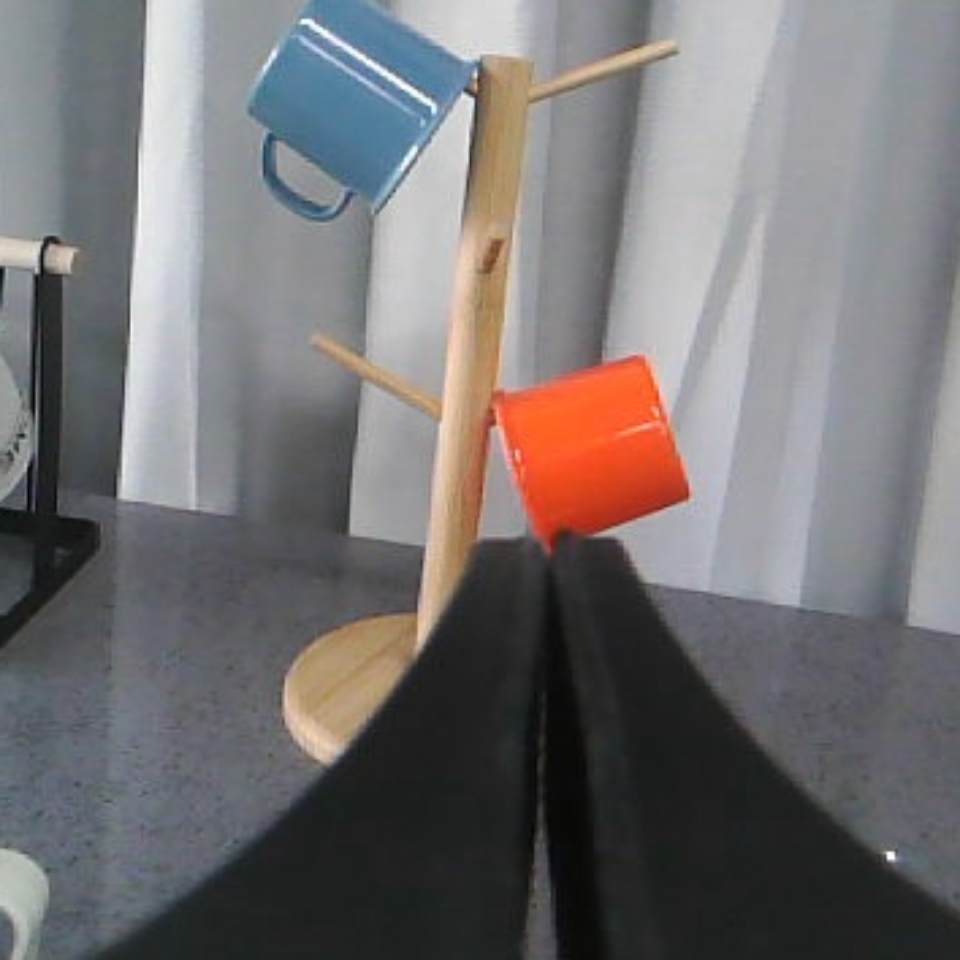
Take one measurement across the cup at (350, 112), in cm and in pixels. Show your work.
True size ≈ 6.7 cm
Opposite edges: (269, 56), (416, 158)
Size in the image = √((416 - 269)² + (158 - 56)²) = 179 px
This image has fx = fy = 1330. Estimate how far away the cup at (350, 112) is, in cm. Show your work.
Depth = focal length × true size / size in the image = 1330 × 6.7 / 179 = 49.8 cm
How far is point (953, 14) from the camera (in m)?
0.670
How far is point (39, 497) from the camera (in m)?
0.651
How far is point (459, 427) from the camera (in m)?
0.558
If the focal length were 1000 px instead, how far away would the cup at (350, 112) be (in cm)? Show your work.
Depth = focal length × true size / size in the image = 1000 × 6.7 / 179 = 37.4 cm
